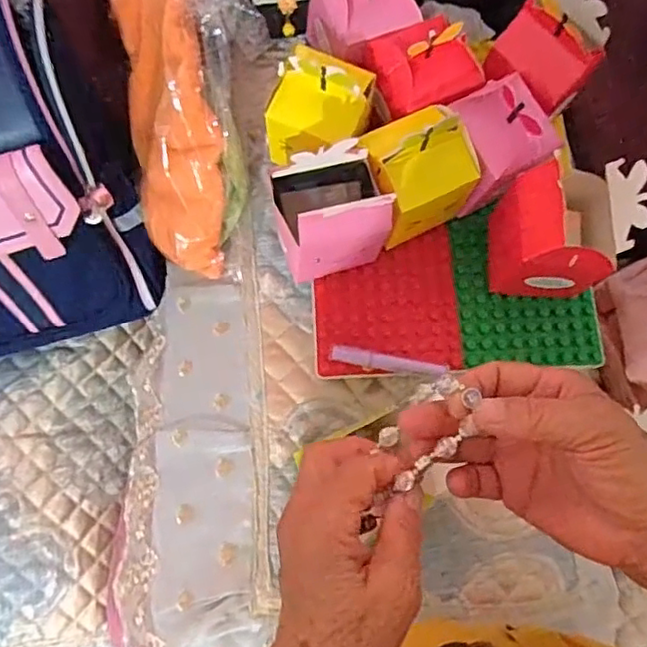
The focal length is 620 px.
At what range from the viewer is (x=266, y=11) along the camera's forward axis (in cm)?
68.2

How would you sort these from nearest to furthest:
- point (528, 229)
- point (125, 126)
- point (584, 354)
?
point (528, 229), point (584, 354), point (125, 126)

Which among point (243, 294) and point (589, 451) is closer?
point (589, 451)

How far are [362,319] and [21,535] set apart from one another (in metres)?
0.49

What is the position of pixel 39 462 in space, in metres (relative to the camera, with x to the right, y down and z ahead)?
(-0.351, 0.172, 0.774)

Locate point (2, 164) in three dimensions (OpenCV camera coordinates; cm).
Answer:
(-29.7, -14.8, 57.7)

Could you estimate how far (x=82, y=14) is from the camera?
2.048 ft

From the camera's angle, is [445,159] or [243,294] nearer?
[445,159]

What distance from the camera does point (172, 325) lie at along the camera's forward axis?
0.66m

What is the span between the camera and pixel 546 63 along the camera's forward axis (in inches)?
22.34

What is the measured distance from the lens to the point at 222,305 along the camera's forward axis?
0.63m

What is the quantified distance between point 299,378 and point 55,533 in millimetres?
390

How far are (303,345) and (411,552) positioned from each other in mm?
329

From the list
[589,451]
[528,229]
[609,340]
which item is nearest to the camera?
[589,451]

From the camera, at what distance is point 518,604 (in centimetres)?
55.2

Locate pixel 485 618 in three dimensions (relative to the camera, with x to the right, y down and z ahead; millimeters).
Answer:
(141, 257, 541)

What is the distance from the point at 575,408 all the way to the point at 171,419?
42.9 cm

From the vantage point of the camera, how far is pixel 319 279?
61.8cm

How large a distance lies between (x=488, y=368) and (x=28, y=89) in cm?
50.4

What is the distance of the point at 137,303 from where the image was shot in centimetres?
73.4

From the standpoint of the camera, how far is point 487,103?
1.837 ft

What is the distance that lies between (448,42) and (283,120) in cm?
17.1

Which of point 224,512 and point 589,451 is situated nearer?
point 589,451
